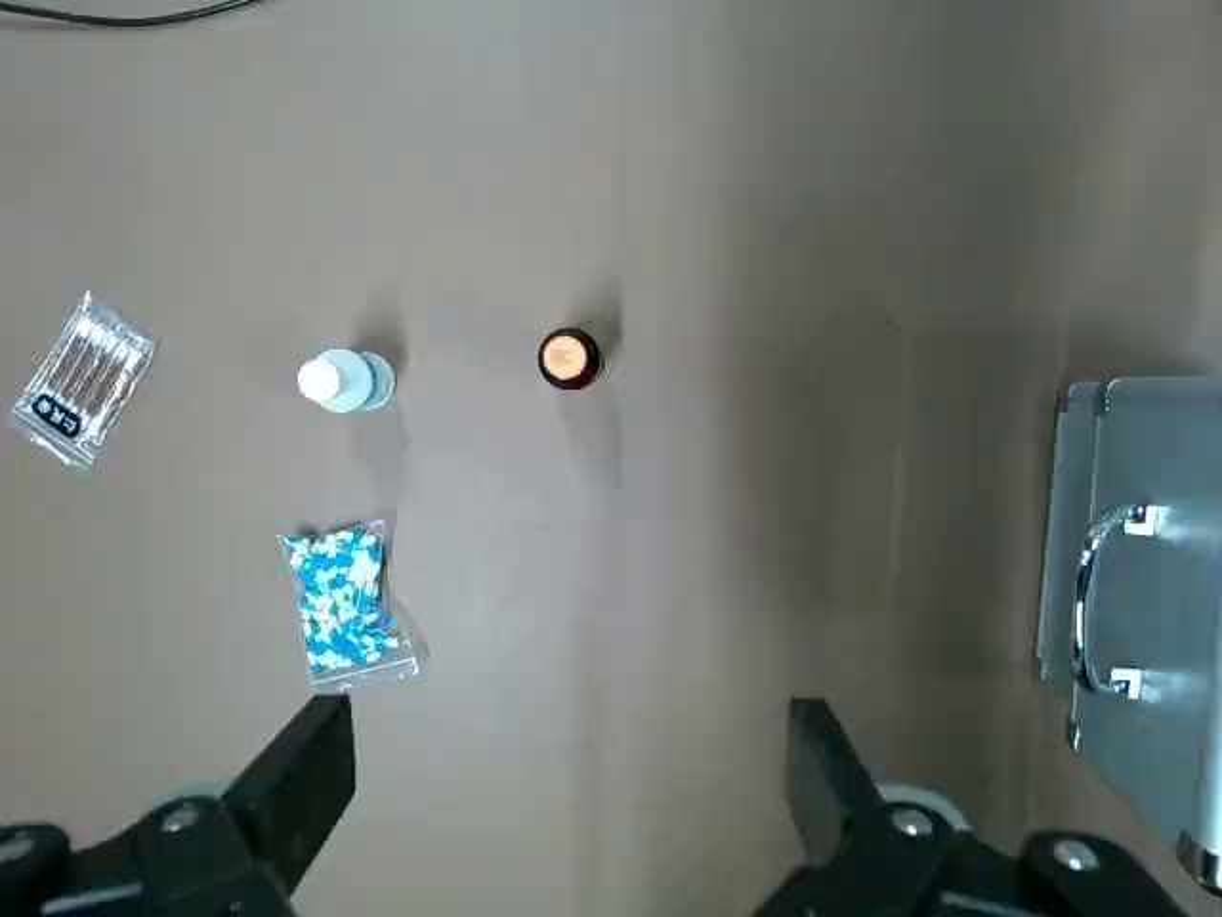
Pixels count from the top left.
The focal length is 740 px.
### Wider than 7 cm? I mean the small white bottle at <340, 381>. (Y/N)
N

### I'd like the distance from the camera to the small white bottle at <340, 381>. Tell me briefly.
Approximately 51.6 cm.

